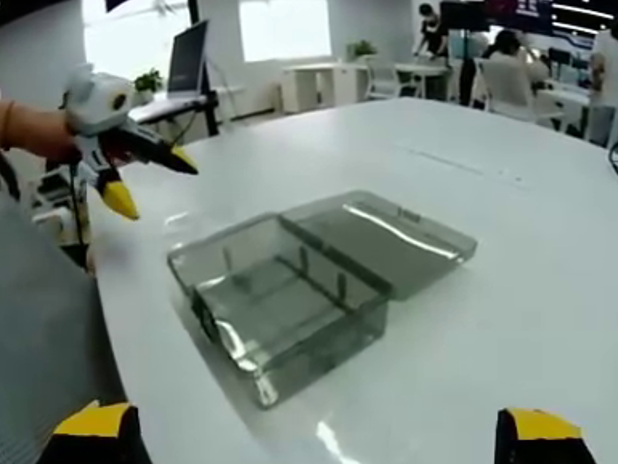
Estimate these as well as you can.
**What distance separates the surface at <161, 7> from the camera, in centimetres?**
approx. 369.3 cm

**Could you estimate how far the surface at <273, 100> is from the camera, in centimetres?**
approx. 512.6 cm

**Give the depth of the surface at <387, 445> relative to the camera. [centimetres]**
approx. 16.8 cm

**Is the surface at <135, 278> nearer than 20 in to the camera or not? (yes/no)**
yes

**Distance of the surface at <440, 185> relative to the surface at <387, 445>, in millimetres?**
approx. 401 mm

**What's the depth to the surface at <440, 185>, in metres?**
approx. 0.482 m

